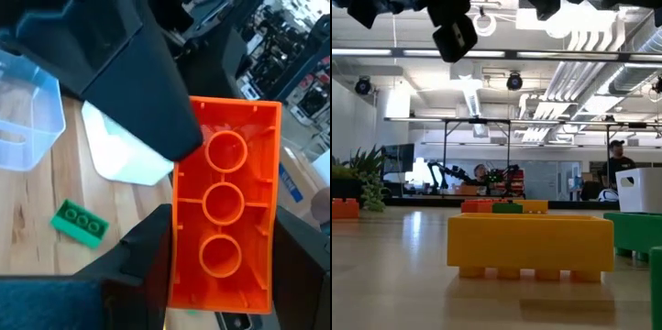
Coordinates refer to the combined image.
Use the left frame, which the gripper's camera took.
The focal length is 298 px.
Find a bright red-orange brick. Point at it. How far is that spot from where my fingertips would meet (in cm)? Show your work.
Where the fingertips would meet: at (217, 219), depth ≈ 11.0 cm
Bright red-orange brick: at (226, 216), depth ≈ 9.7 cm
Ahead = object depth - fingertip depth = 9.7 - 11.0 = -1.3 cm
Right of the fingertips ≈ 0.2 cm
Down from the fingertips ≈ -0.3 cm
Distance = sqrt(ahead^2 + right^2 + down^2) = sqrt((-1.3)^2 + 0.2^2 + (-0.3)^2) = 1.3 cm
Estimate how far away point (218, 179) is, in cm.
10.0
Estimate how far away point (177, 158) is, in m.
0.094
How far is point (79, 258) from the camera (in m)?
0.353
